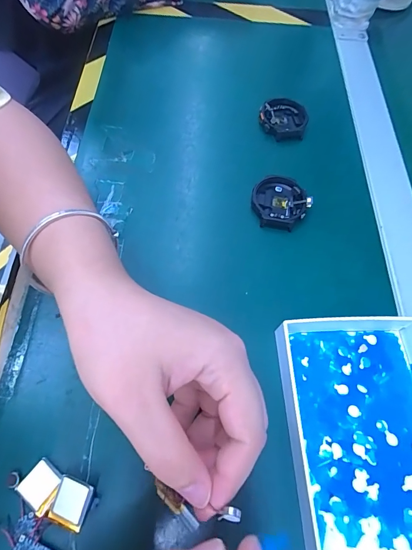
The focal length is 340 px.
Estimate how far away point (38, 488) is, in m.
0.200
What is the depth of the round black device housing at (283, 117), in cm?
35.2
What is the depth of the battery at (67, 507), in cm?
19.4
